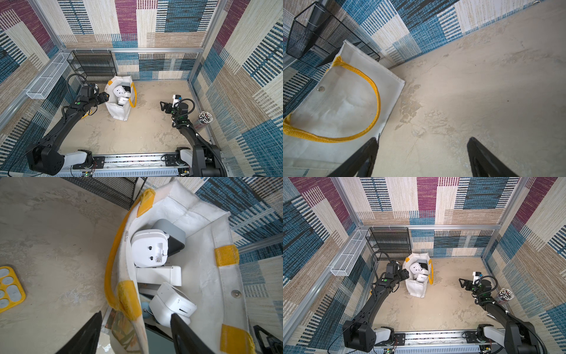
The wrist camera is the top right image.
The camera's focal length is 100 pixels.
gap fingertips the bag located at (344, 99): 0.310 m.
